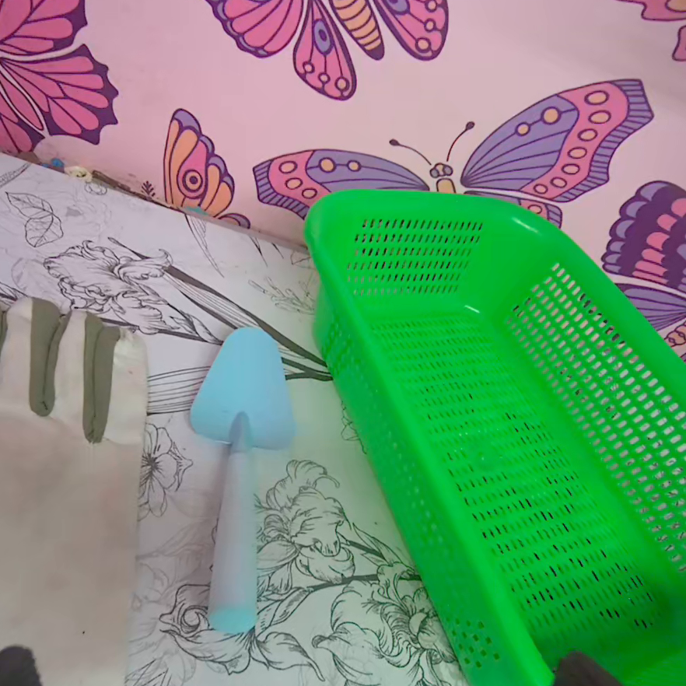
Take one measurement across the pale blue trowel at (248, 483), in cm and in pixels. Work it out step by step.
Real size ≈ 16.8 cm
Edge pixels: (234, 331), (257, 577)
Size in the image = √((257 − 234)² + (577 − 331)²) = 247 px
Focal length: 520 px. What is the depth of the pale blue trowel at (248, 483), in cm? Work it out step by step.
Depth = focal length × real size ÷ size in the image = 520 × 16.8 ÷ 247 = 35.4 cm
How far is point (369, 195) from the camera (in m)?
0.407
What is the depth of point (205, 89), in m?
0.447
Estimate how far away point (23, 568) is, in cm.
27.0
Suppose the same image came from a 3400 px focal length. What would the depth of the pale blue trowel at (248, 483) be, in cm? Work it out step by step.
Depth = focal length × real size ÷ size in the image = 3400 × 16.8 ÷ 247 = 231.3 cm
